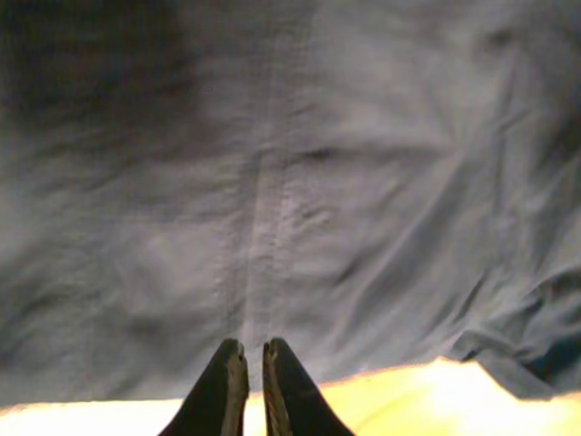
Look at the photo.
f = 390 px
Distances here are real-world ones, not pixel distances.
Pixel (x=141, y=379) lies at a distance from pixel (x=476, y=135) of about 0.19 metres.
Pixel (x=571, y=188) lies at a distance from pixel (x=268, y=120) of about 0.18 metres.
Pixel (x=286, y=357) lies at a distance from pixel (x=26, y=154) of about 0.12 metres.
